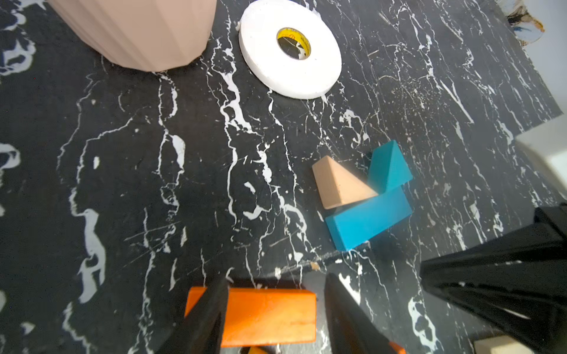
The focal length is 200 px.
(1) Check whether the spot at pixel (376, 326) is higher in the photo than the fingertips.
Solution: no
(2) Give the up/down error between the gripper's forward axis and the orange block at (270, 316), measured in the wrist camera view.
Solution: 0.048 metres down
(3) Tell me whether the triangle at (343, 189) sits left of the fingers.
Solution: no
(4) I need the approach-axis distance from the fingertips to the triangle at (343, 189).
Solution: around 0.077 metres
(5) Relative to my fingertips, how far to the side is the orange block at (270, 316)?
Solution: 0.004 metres to the left
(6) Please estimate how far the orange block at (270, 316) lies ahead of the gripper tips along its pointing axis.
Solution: around 0.013 metres
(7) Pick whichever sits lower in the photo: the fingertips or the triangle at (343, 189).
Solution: the fingertips
